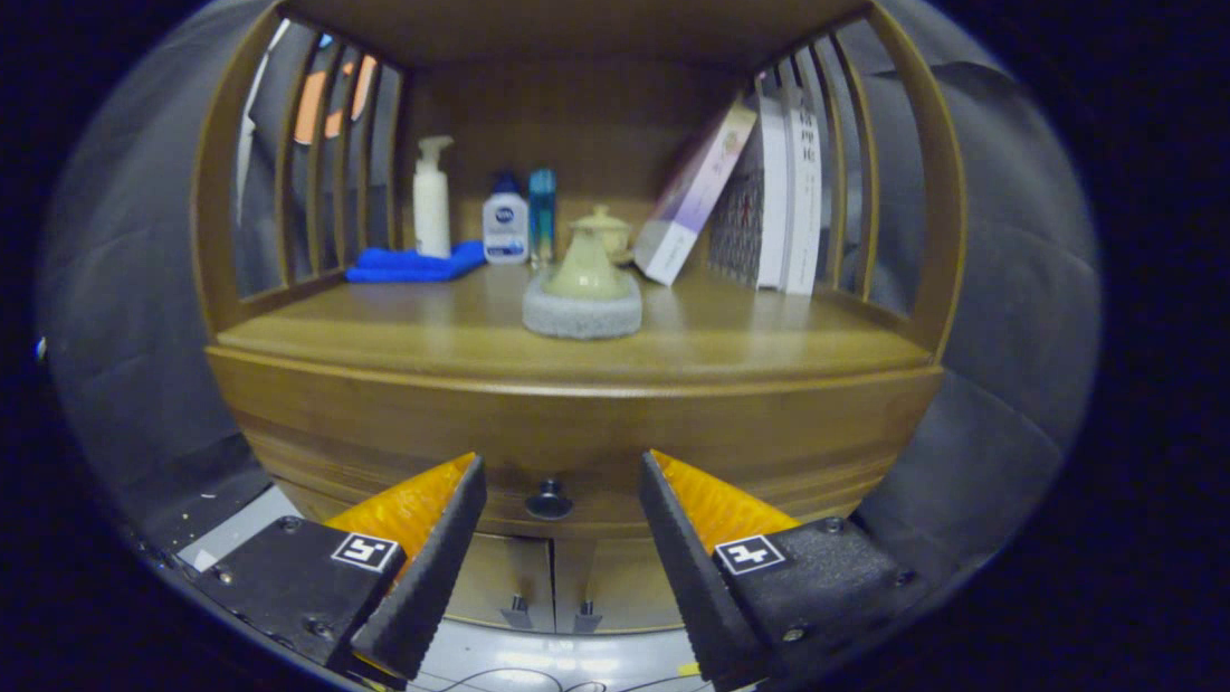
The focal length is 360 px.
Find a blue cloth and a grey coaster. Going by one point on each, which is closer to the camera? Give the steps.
Blue cloth: pixel (381, 268), depth ≈ 36.1 cm
Grey coaster: pixel (574, 319), depth ≈ 19.5 cm
Compare the depths: 19.5 < 36.1
Answer: grey coaster
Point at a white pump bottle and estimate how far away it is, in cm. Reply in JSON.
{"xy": [430, 181], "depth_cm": 39.9}
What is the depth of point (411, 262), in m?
0.361
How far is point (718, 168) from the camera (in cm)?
30.7
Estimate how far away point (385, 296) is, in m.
0.294
